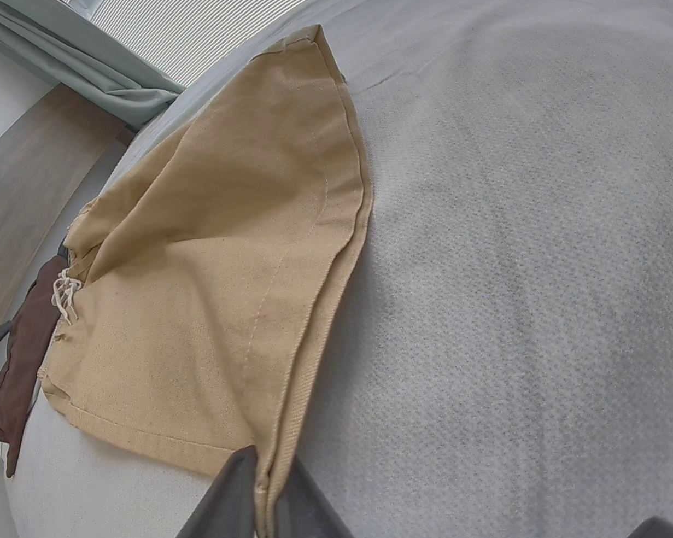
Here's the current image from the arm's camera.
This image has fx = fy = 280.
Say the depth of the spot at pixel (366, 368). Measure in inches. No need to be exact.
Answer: It's roughly 3 in from the lens.
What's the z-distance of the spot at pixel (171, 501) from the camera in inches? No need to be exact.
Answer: Somewhere near 3 in.
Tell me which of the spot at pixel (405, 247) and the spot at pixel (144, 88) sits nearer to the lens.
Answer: The spot at pixel (405, 247) is the nearer one.
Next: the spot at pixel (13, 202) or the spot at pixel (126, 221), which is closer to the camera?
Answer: The spot at pixel (126, 221) is nearer.
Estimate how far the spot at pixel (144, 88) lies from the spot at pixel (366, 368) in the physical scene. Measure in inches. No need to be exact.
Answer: Looks like 55 in.
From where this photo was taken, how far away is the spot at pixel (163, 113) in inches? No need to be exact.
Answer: I'd estimate 38 in.
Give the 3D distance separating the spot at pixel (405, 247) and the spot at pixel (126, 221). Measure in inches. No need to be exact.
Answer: roughly 8 in
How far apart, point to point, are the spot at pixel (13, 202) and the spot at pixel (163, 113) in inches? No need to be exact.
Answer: 27 in or so.
